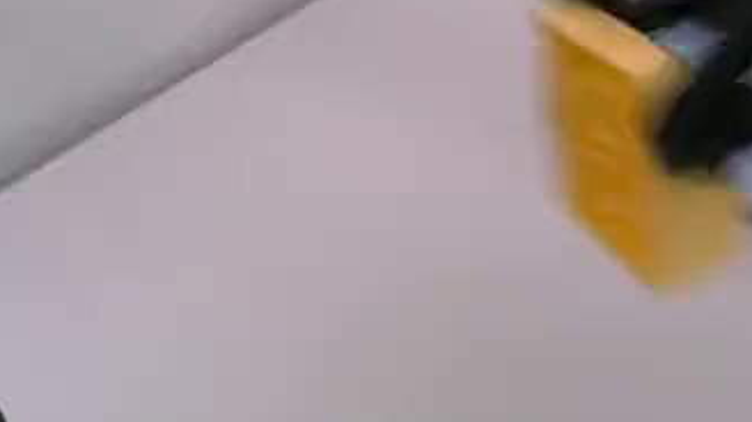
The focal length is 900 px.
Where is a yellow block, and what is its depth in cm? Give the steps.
Location: (670, 223)
Endpoints: (571, 0), (688, 279)
Size in the image = √((688 - 571)² + (279 - 0)²) = 303 px
True size ≈ 5.5 cm
Distance = focal length × true size / size in the image = 900 × 5.5 / 303 = 16.3 cm
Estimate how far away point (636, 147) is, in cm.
14.6
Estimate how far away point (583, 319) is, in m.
0.451
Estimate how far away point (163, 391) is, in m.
0.374
